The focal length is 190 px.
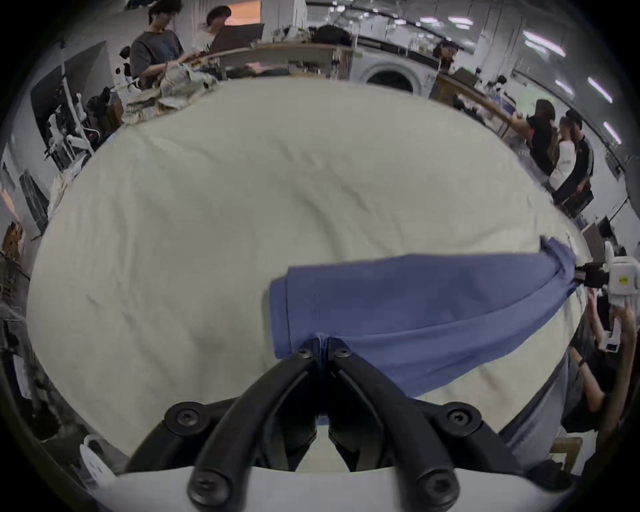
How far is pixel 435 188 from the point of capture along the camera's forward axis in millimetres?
227

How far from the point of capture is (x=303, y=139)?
0.247 meters

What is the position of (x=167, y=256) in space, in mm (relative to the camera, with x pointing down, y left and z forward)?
(-1, 147, 145)

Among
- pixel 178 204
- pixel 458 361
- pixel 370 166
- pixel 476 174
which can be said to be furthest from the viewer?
pixel 476 174

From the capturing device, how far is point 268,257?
159 millimetres

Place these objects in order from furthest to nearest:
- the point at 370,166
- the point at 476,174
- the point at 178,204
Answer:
the point at 476,174 > the point at 370,166 > the point at 178,204

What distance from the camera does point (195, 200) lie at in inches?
6.97

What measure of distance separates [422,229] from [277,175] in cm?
17.5

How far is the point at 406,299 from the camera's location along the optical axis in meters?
0.146

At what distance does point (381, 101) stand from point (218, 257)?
598 mm

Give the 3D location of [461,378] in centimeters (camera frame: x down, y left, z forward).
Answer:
(12.2, -14.1, 13.0)

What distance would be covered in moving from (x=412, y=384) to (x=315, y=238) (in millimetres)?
156

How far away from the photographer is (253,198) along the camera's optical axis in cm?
18.4

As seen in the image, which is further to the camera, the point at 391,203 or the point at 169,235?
the point at 391,203

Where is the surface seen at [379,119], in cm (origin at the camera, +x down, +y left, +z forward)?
(-29.9, -13.0, 33.0)

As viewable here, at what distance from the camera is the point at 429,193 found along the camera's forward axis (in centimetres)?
22.0

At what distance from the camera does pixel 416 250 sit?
0.586ft

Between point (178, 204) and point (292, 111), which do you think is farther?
point (292, 111)

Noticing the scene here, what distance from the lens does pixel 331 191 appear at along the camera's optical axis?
198 millimetres

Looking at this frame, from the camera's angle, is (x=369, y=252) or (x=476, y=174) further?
(x=476, y=174)

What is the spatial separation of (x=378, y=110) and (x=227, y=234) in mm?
456

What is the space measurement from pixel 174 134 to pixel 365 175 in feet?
1.245

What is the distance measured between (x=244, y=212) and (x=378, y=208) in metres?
0.139
